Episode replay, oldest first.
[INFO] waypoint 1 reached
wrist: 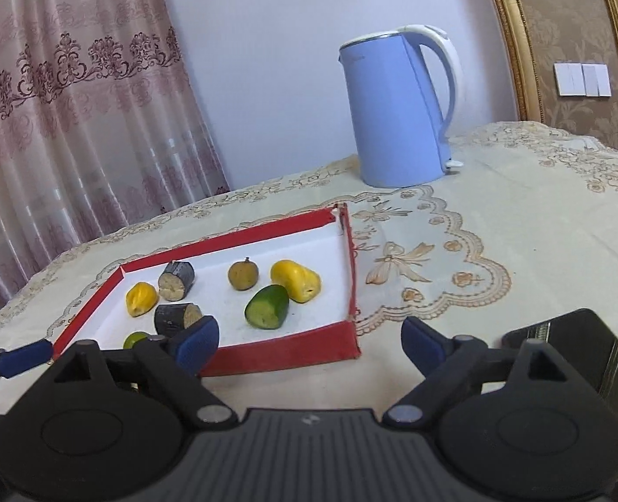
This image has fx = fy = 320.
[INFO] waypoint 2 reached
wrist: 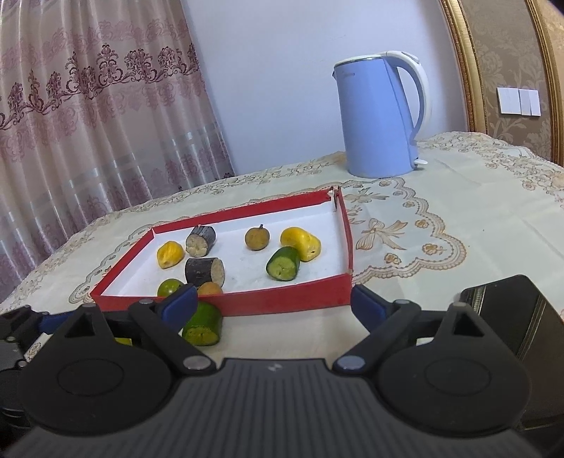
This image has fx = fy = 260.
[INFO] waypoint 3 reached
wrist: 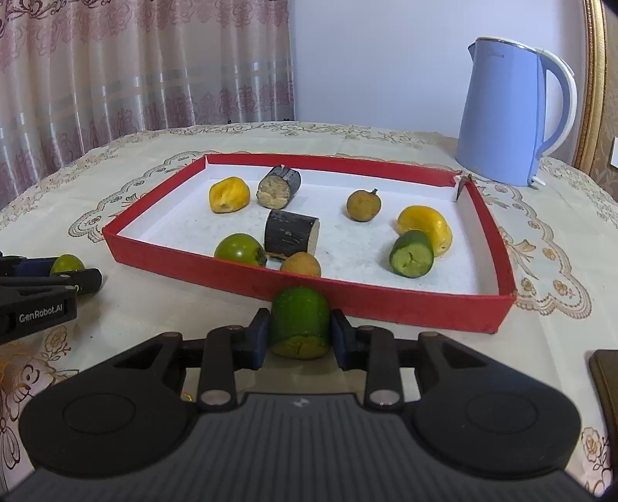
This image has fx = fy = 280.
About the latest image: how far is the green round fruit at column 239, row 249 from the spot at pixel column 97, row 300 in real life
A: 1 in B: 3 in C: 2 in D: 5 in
D
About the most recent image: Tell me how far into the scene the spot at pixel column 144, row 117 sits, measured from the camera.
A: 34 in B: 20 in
A
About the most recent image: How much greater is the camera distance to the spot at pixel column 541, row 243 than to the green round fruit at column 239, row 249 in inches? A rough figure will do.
2 in
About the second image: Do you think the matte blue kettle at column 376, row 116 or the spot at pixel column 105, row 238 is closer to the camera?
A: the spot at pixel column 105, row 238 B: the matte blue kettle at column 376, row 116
B
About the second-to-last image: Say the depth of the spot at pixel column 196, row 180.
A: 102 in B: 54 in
B
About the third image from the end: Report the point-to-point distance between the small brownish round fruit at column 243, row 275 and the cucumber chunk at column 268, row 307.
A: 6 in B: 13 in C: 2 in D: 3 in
D
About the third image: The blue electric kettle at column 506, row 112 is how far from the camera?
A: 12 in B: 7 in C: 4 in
A
